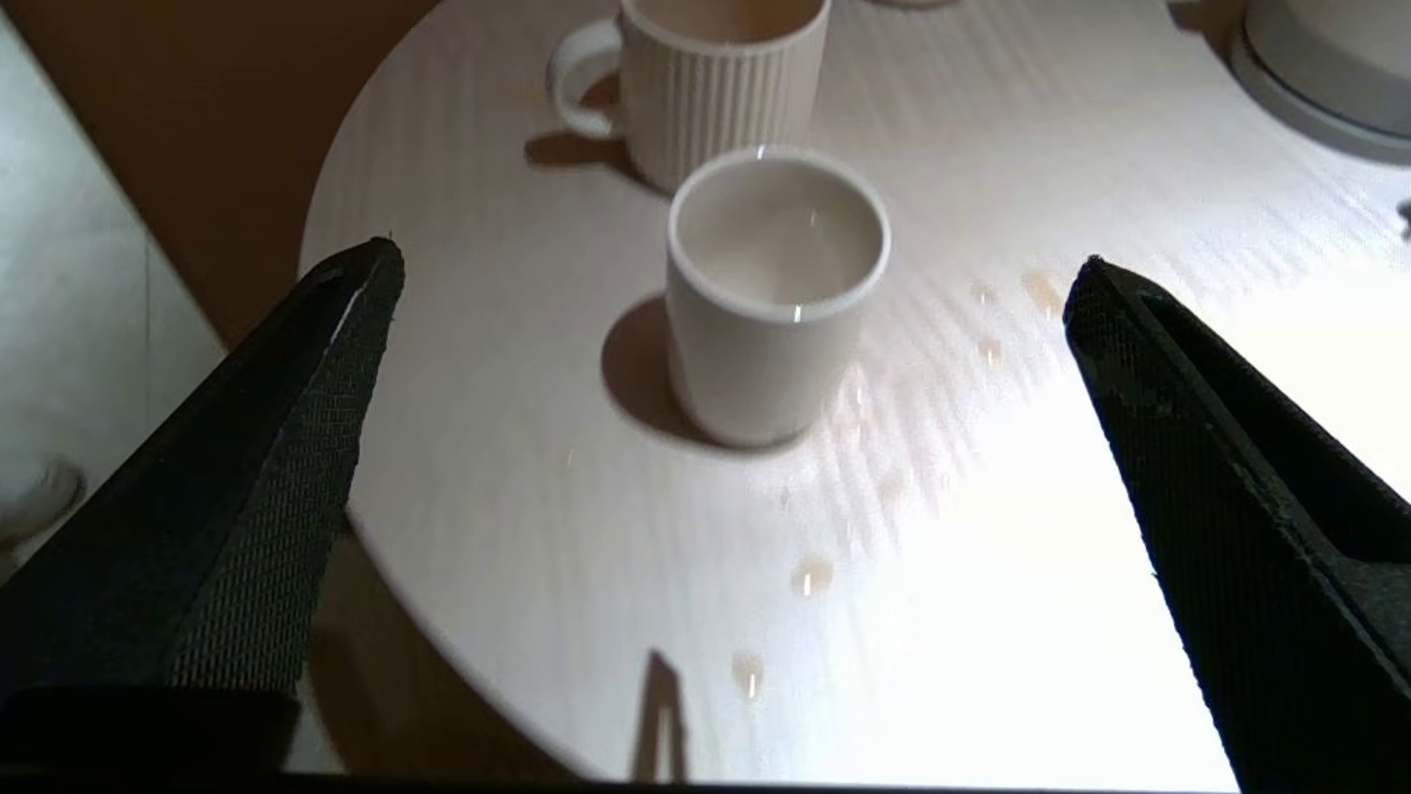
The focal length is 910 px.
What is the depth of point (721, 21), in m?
0.45
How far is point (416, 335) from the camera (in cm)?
39.7
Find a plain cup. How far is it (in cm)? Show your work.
Pixel: (777, 214)
Opposite edges: (774, 443), (780, 147)
Span in the image = √((780 − 774)² + (443 − 147)²) = 296 px
Actual span ≈ 11.4 cm
Distance from the camera = focal length × actual span ÷ span in the image = 910 × 11.4 ÷ 296 = 35.0 cm
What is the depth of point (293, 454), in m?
0.09
